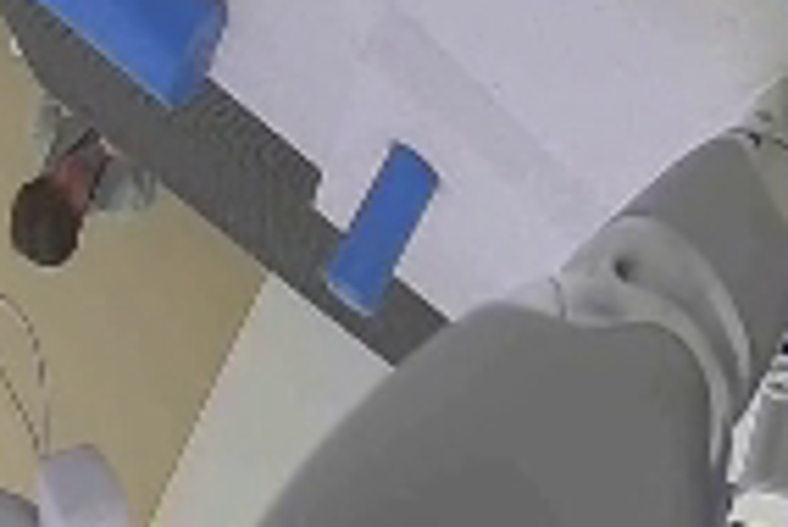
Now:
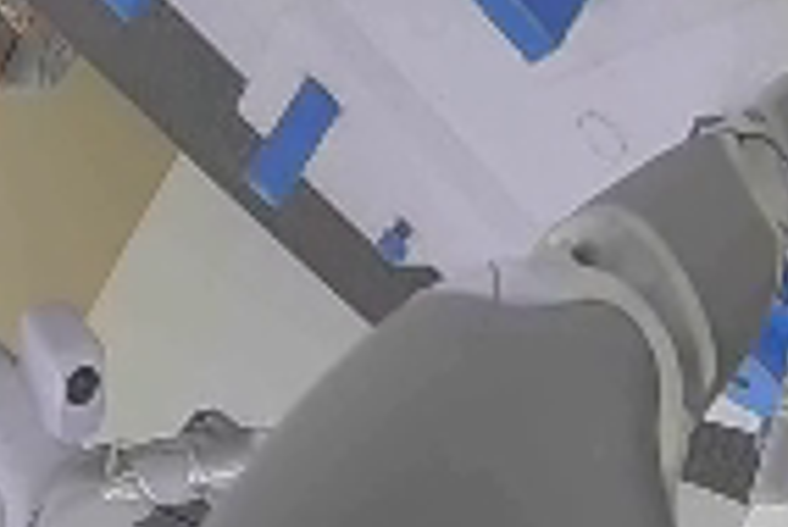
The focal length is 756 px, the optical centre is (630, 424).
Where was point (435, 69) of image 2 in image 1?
[575, 103]
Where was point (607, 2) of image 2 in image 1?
out of view
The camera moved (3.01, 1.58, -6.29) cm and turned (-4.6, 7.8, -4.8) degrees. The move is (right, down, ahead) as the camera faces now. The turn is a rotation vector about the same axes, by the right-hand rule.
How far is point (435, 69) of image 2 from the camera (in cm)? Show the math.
Match in image 1: (575, 103)
Lens distortion: too large to triangulate
Estimated depth ~ 20.7 cm
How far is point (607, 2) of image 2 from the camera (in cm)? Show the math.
Match in image 1: out of view, so can't triangulate
Estimated depth ~ 13.6 cm
